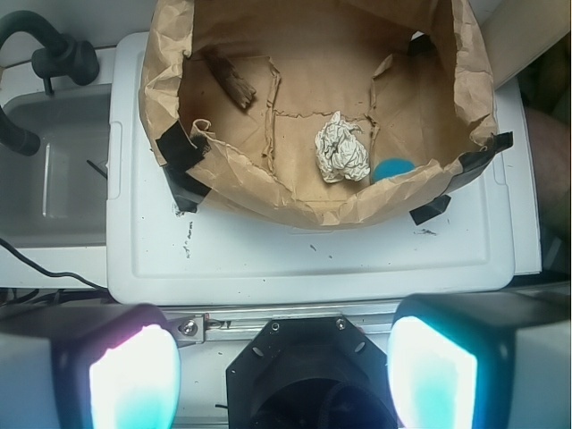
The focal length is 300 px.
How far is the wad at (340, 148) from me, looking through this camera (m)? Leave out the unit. 0.266
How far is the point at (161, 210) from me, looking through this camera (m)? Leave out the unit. 0.296
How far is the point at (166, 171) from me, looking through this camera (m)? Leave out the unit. 0.198
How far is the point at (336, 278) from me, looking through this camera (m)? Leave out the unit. 0.283
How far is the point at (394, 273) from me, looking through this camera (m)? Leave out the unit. 0.281
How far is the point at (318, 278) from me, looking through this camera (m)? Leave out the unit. 0.283
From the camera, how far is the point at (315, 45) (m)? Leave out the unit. 0.303
